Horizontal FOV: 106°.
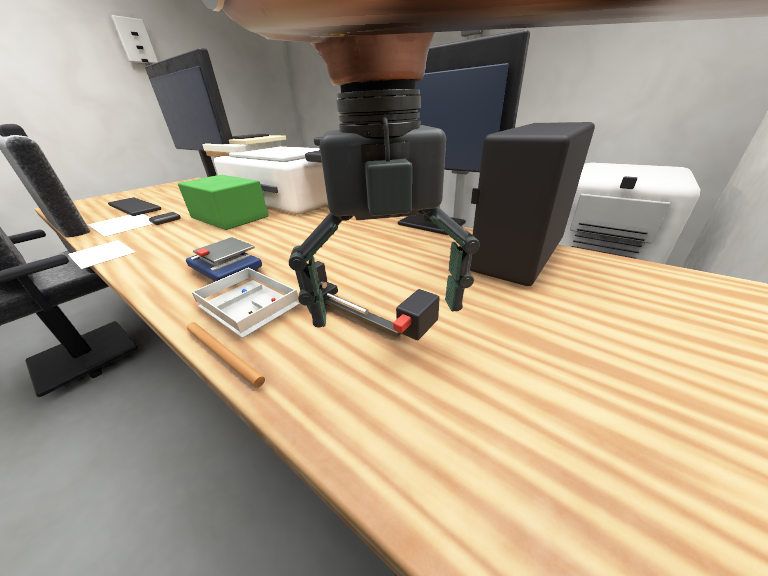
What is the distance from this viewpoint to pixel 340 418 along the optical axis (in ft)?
1.547

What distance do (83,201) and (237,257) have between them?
1858 mm

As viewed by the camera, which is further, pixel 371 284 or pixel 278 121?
pixel 278 121

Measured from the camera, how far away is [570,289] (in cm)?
75.6

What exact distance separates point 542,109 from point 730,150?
3.818 feet

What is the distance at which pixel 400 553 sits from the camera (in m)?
0.325

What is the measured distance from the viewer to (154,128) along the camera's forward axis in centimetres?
278.6

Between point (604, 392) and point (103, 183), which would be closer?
point (604, 392)

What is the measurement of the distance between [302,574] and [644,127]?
3.028 meters

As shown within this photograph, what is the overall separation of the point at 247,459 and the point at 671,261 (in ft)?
10.042

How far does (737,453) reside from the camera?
0.397 meters

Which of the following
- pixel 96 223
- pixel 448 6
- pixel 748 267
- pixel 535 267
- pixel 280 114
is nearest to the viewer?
pixel 448 6

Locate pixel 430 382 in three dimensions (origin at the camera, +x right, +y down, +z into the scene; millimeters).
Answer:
(83, 170, 524)

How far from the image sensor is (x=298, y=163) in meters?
1.327

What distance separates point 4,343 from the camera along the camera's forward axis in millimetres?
1863

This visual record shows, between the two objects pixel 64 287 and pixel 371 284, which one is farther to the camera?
pixel 64 287

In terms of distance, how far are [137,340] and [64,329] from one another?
0.343 meters

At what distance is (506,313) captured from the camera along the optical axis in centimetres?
68.3

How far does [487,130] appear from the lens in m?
0.893

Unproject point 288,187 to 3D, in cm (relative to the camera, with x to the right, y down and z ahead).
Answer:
(-43.7, -46.0, 133.5)

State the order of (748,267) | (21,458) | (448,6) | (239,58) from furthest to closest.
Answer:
(239,58) → (21,458) → (748,267) → (448,6)

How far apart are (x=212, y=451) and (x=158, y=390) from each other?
1.787ft

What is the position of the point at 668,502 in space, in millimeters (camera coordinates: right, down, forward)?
(345, 260, 354)
